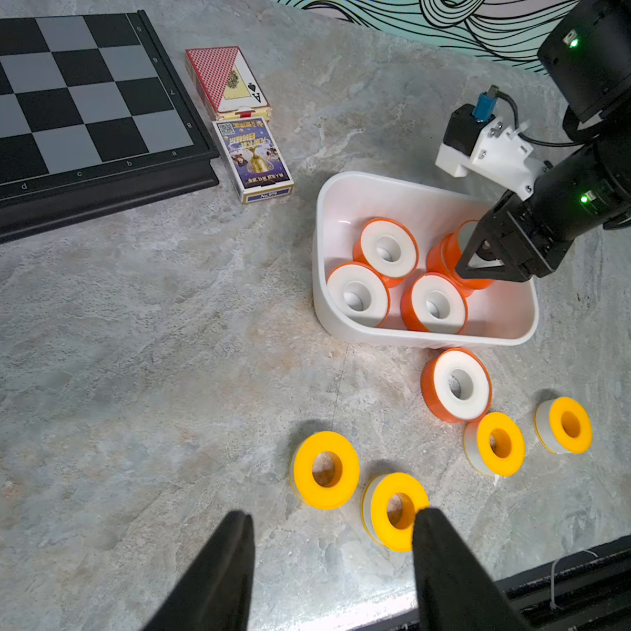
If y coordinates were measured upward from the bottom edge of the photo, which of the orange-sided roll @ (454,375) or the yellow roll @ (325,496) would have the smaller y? The yellow roll.
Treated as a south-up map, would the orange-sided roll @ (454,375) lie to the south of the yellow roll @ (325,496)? Yes.
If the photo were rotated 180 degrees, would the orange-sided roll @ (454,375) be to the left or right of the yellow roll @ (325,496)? Left.
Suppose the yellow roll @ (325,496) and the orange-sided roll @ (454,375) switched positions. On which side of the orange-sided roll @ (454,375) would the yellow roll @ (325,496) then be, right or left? Right.
